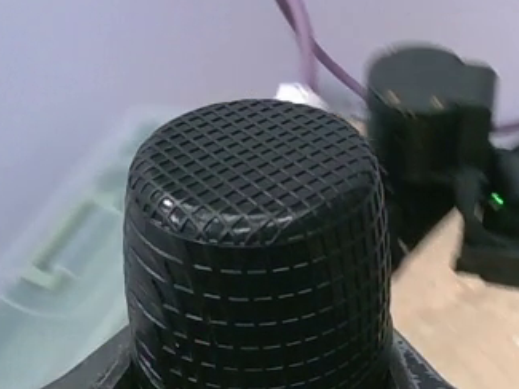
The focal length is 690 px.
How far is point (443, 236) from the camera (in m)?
0.810
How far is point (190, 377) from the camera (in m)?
0.098
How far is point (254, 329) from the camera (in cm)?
9.2
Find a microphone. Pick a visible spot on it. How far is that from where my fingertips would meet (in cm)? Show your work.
Where the fingertips would meet: pixel (270, 333), depth ≈ 14.8 cm
Microphone: pixel (254, 241), depth ≈ 8.6 cm
Forward = object depth - fingertip depth = 8.6 - 14.8 = -6.2 cm
Right of the fingertips ≈ 0.1 cm
Down from the fingertips ≈ -2.2 cm
Straight-line distance = sqrt(forward^2 + right^2 + down^2) = sqrt((-6.2)^2 + 0.1^2 + (-2.2)^2) = 6.6 cm
